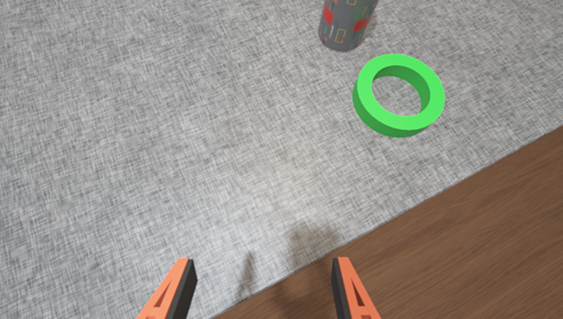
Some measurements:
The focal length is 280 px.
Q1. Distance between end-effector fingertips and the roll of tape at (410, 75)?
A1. 34.9 cm

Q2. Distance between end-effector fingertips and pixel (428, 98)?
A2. 32.9 cm

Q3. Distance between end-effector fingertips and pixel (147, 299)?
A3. 22.0 cm

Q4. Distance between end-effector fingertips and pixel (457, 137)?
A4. 34.2 cm

